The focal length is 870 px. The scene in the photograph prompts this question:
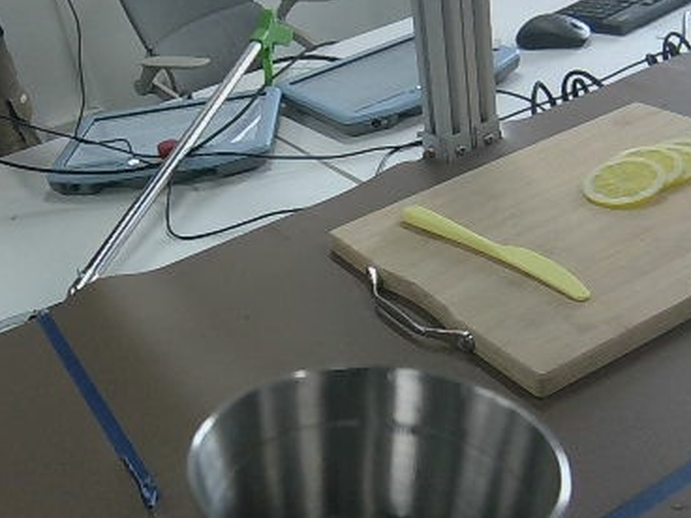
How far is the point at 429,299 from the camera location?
582 mm

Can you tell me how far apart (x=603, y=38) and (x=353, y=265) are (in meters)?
0.835

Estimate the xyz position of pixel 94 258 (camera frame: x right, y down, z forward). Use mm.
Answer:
(-261, -1, 897)

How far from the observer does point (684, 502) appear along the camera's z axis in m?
0.426

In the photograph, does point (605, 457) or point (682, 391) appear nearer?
point (605, 457)

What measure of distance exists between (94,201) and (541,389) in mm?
742

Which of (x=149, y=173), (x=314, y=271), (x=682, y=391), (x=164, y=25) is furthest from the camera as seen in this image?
(x=164, y=25)

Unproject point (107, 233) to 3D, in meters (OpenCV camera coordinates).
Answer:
(-0.277, -0.030, 1.003)

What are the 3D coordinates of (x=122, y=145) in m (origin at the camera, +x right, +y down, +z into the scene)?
(-0.294, -0.150, 1.142)

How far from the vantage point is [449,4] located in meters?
0.700

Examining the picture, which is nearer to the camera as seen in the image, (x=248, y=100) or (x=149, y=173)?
(x=149, y=173)

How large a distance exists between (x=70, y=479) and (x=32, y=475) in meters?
0.026

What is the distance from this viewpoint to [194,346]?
1.957 ft

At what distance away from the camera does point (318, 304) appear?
618 millimetres

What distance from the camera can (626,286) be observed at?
1.834 ft

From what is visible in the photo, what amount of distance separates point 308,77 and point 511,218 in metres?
0.694

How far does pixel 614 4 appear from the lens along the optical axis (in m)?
1.400

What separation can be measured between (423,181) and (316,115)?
47.5 centimetres

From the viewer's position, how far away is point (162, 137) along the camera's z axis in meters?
1.151

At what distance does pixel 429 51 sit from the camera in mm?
723

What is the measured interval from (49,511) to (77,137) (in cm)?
80.9

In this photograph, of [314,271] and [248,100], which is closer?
[314,271]

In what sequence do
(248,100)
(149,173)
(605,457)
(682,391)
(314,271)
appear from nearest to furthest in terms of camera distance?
(605,457) < (682,391) < (314,271) < (149,173) < (248,100)
